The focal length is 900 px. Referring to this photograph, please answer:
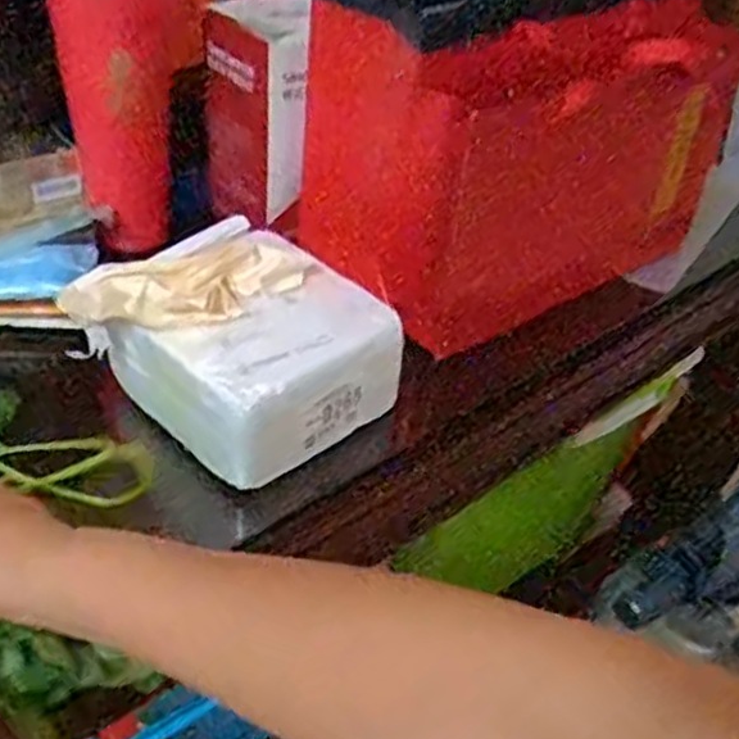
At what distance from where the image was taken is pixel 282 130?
2.337 feet

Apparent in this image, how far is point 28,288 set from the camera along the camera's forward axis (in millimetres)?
684

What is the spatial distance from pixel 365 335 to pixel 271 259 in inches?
3.20

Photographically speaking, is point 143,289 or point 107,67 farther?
point 107,67

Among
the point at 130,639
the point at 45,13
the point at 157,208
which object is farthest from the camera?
the point at 157,208

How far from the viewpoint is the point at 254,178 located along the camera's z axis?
76.9 cm

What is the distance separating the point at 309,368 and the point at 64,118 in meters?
0.332

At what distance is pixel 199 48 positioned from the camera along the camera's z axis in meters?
0.723

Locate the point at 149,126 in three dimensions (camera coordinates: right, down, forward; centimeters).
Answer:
(-17.9, -19.7, 73.0)

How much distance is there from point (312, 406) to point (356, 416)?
50 millimetres

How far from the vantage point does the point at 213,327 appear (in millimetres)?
546

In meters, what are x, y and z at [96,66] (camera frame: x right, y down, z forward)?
(-0.212, -0.235, 0.698)

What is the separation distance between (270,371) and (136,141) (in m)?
0.296

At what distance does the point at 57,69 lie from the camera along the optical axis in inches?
27.54

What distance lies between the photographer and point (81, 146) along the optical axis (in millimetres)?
723

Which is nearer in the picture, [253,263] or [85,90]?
[253,263]

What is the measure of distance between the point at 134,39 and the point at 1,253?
7.71 inches

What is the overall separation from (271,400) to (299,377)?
2.4 cm

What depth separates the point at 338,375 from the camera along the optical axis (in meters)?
0.570

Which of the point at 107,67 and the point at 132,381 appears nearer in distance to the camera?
the point at 132,381

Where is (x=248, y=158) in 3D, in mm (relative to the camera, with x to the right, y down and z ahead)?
(-102, -177, 756)

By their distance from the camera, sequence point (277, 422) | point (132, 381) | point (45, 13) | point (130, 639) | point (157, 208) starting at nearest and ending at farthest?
point (130, 639) < point (277, 422) < point (132, 381) < point (45, 13) < point (157, 208)

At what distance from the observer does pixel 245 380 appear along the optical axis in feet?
1.714
